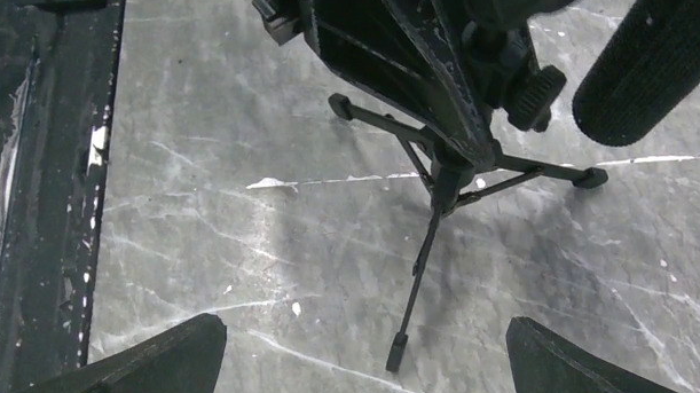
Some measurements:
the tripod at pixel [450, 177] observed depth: 23 centimetres
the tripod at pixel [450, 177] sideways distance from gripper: Right 4 centimetres
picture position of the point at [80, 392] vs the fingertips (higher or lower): Lower
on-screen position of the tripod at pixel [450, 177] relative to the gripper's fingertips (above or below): Above
